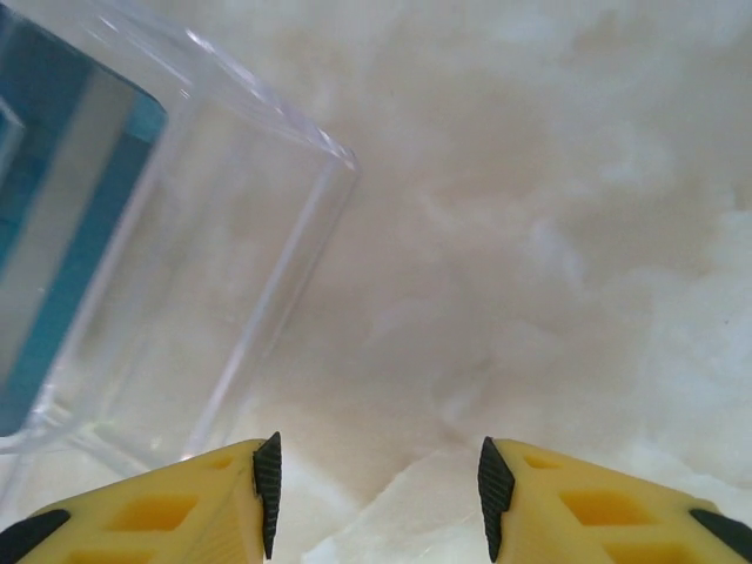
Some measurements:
So if I just push forward from here, do I pass within 3.6 cm of the blue credit card seen at (41, 200)?
A. Yes
B. No

B

Tell me the along-axis distance from the gripper's tips to the blue credit card seen at (41, 200).
A. 1.2 cm
B. 2.3 cm

B

